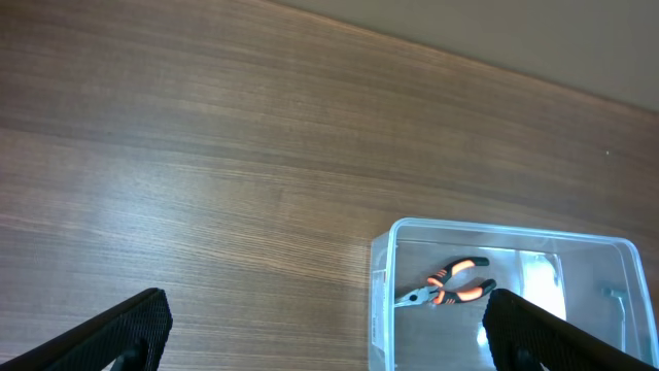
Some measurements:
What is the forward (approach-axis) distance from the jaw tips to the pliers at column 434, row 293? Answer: 24.8 cm in the pointing direction.
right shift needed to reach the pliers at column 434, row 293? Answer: Yes
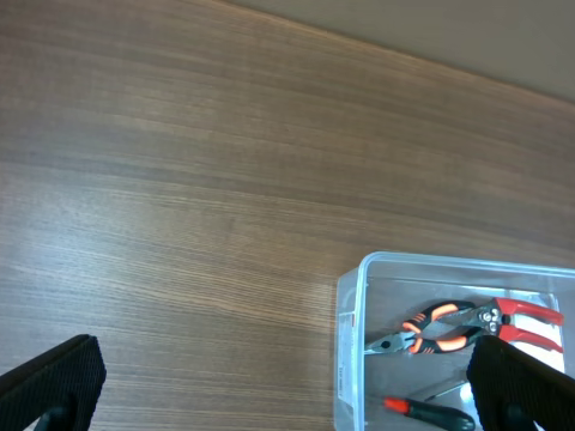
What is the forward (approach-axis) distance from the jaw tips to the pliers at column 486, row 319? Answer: 27.0 cm in the pointing direction.
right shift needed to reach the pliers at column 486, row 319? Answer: Yes
